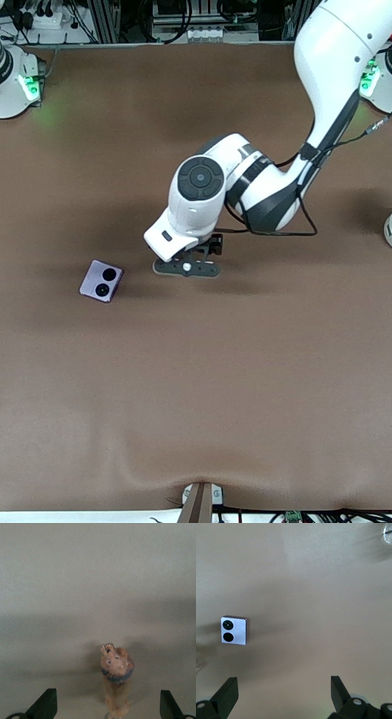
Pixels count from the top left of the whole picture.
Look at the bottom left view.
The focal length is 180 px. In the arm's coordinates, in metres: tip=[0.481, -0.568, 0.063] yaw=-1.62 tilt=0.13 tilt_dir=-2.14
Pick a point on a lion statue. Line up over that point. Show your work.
Lion statue: at (116, 679)
Where the gripper would land: (107, 690)
Offset right in the image ≈ 0.008 m
Offset up in the image ≈ 0.019 m
Image right, in the arm's axes = (cos(yaw), sin(yaw)) = (cos(-1.62), sin(-1.62)) = (-0.049, -0.999)
Image up, in the arm's axes = (-sin(yaw), cos(yaw)) = (0.999, -0.049)
Move = offset right · image right + offset up · image up = 0.008 · (-0.049, -0.999) + 0.019 · (0.999, -0.049) = (0.019, -0.009) m
Target = tip + move = (0.481, -0.568) + (0.019, -0.009) = (0.500, -0.577) m
Length of the move = √(0.019² + (-0.009)²) = 0.021 m
Lined up already (within 0.02 m)? 0.021 ≥ 0.02, so no
